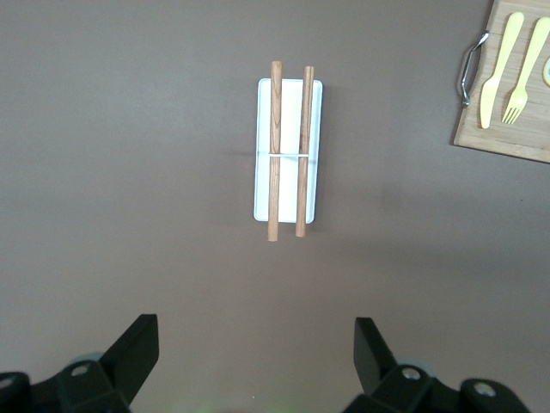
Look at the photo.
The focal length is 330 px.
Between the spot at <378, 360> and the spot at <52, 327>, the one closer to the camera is the spot at <378, 360>.
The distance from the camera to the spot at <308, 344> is 645 millimeters.
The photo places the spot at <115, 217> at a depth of 609 millimeters.
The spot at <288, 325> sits 639 millimeters from the camera.
